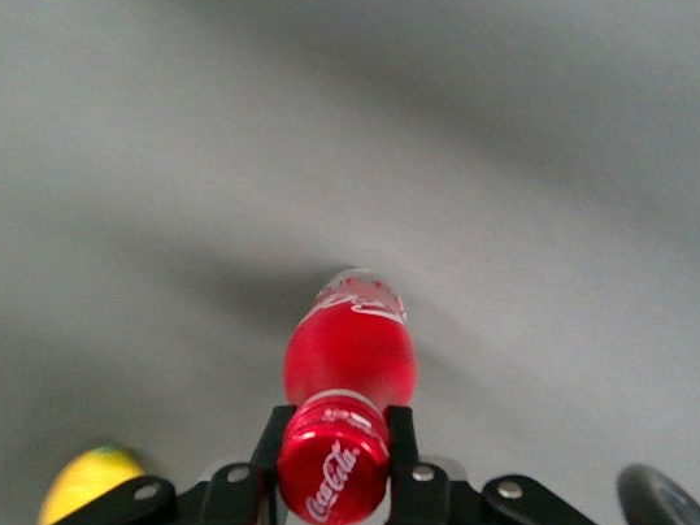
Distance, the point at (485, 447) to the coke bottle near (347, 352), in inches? 8.5
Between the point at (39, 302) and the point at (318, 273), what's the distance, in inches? 7.6
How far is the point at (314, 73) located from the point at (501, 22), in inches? 4.7
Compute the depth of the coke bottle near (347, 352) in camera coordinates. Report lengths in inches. 6.4
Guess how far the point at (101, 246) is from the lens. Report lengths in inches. 13.3
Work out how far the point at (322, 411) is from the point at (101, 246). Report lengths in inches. 10.8
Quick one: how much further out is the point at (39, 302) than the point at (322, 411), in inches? 8.9
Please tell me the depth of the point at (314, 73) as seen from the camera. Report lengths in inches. 12.5
